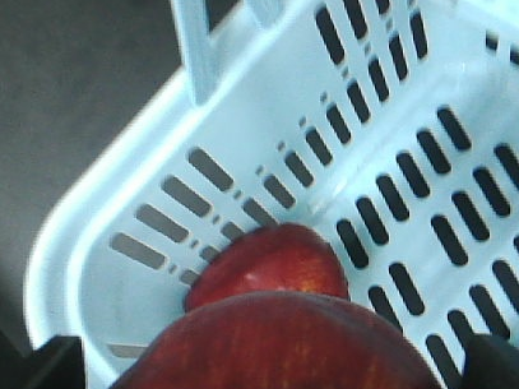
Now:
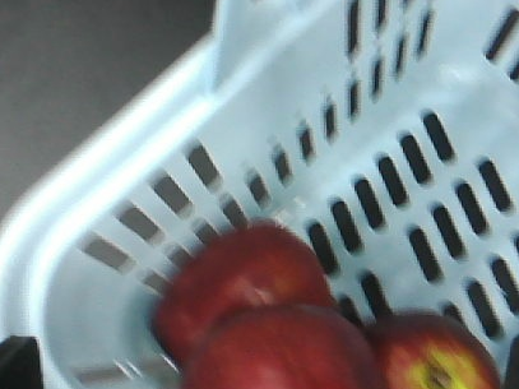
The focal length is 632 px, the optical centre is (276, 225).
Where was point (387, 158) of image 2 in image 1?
[405, 153]
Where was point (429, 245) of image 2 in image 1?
[453, 231]
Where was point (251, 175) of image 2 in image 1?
[268, 178]
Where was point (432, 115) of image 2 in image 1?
[445, 108]
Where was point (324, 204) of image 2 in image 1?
[349, 201]
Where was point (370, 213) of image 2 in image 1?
[394, 206]
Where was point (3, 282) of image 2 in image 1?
[43, 270]
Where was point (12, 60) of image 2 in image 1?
[85, 107]
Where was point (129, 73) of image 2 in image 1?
hidden
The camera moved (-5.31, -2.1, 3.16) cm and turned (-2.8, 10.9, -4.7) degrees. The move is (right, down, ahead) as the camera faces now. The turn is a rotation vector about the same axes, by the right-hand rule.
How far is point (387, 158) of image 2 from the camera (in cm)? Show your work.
Match in image 1: (405, 153)
Lens distortion: small
Without the rotation = (405, 153) rotated by (2.8, -10.9, 4.7) degrees = (290, 129)
Disparity in x = 290 - 387 = -97 px
Pixels from centre = 290 - 276 = 14 px
Depth = (focal length · move right - pixels from centre · move ahead) / disparity = (632 · (-5.31) - 14 · 3.16) / (-97) = (-3355.92 - 44.24) / (-97) = -3400.16 / (-97) = 35.1 cm
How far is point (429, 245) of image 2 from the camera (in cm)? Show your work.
Match in image 1: (453, 231)
Lens distortion: small
Without the rotation = (453, 231) rotated by (2.8, -10.9, 4.7) degrees = (329, 210)
Disparity in x = 329 - 429 = -100 px
Pixels from centre = 329 - 276 = 53 px
Depth = (focal length · move right - pixels from centre · move ahead) / disparity = (632 · (-5.31) - 53 · 3.16) / (-100) = (-3355.92 - 167.48) / (-100) = -3523.4 / (-100) = 35.2 cm
